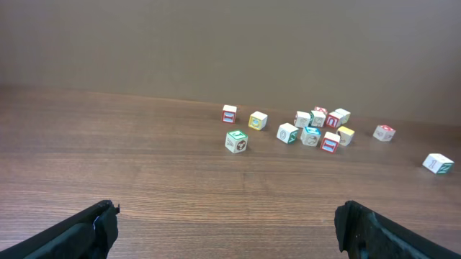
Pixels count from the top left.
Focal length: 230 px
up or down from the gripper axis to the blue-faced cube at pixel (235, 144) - down
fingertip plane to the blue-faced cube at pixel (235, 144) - 11.8 in
